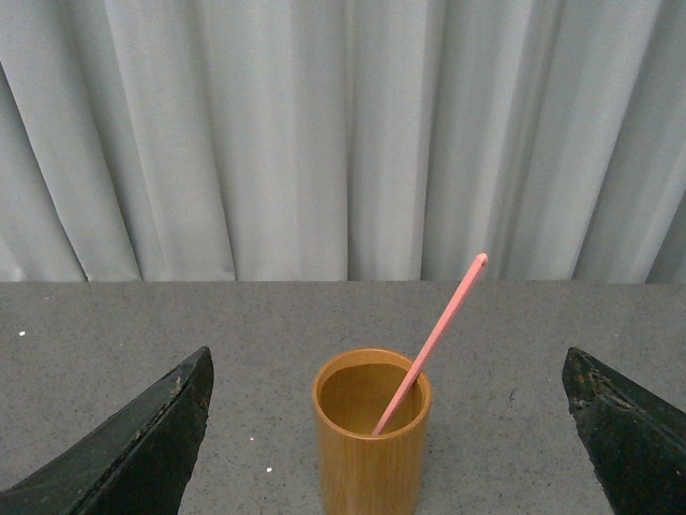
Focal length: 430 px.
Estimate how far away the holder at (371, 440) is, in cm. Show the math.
Real span ≈ 7.2 cm
Edges: (317, 431), (426, 431)
Span in the image = 426 − 317 = 109 px
Distance = focal length × real span / span in the image = 430 × 7.2 / 109 = 28.4 cm
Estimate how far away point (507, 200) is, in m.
0.63
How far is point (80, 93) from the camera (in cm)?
50.8
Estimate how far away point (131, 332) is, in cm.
53.5
